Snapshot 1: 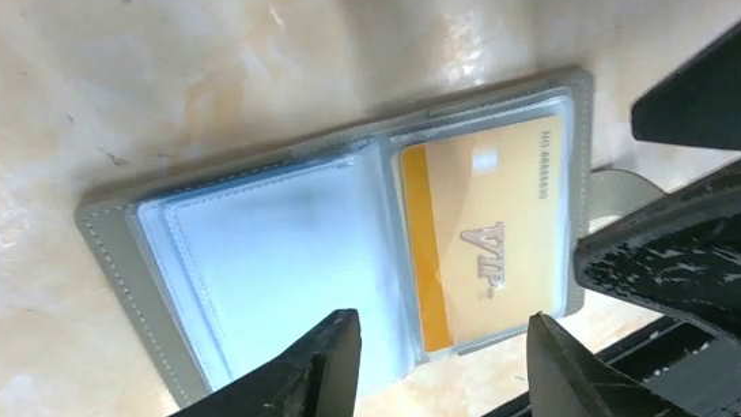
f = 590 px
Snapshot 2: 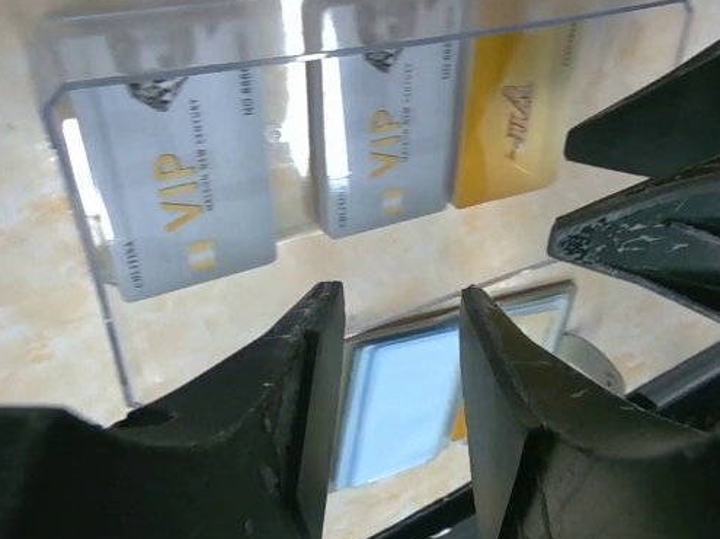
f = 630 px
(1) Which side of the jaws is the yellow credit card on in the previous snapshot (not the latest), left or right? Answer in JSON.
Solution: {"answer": "right"}
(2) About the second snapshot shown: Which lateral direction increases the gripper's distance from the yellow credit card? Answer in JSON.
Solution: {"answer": "left"}
